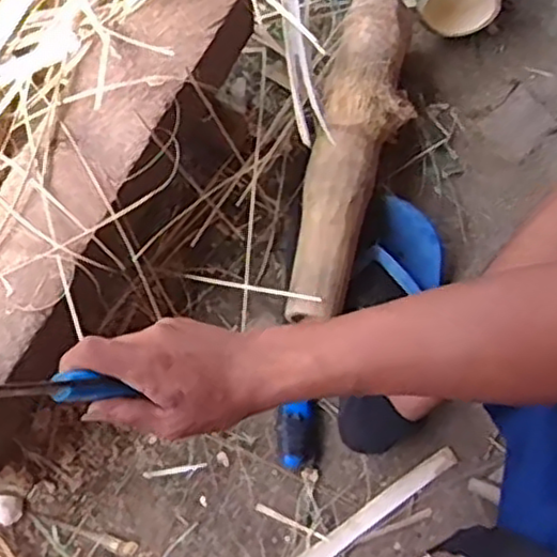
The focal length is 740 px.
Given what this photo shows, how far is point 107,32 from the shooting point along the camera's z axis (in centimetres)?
71.5

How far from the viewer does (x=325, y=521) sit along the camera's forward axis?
797mm

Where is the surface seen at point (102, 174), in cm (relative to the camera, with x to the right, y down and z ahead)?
(-17.0, -10.0, 70.0)

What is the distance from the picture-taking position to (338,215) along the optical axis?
0.808m

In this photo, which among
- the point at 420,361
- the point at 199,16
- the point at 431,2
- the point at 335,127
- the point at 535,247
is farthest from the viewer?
the point at 431,2

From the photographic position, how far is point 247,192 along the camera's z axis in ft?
2.720

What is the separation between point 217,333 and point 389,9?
57.0cm

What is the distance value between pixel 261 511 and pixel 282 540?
0.036 meters

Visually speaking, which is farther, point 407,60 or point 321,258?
point 407,60

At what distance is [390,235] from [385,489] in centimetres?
28.5

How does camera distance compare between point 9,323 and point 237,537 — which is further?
point 237,537

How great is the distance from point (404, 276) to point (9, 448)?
46.1 cm

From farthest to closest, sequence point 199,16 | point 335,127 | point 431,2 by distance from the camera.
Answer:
point 431,2 → point 335,127 → point 199,16

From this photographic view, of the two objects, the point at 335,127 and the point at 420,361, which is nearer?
the point at 420,361

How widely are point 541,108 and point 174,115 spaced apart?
1.747 ft

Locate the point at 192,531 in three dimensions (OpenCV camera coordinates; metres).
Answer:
(-0.089, 0.263, 0.780)

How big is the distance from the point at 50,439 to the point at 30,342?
0.472 ft

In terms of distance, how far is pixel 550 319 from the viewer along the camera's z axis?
0.444 meters

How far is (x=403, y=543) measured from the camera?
79.7cm

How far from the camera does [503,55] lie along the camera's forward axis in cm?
102.5

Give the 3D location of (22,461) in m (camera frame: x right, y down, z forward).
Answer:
(-0.261, 0.187, 0.756)

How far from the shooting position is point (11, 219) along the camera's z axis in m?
0.683

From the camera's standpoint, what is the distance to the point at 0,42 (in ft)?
2.688
